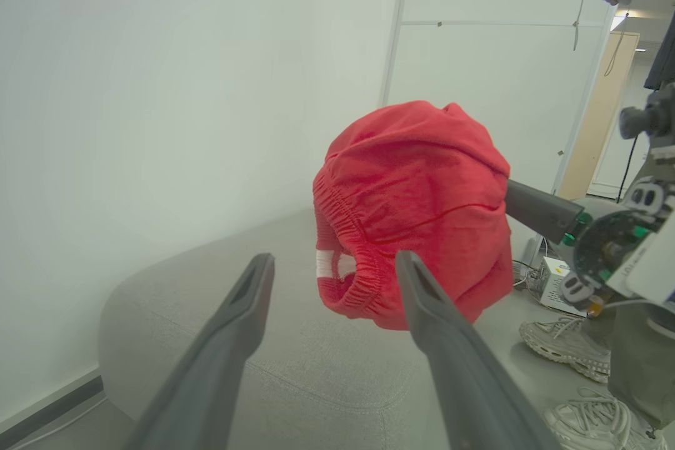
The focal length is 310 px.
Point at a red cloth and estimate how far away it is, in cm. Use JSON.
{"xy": [410, 183], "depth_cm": 16.4}
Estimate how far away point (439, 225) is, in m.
0.164
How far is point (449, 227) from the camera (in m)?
0.161
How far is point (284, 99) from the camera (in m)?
0.954
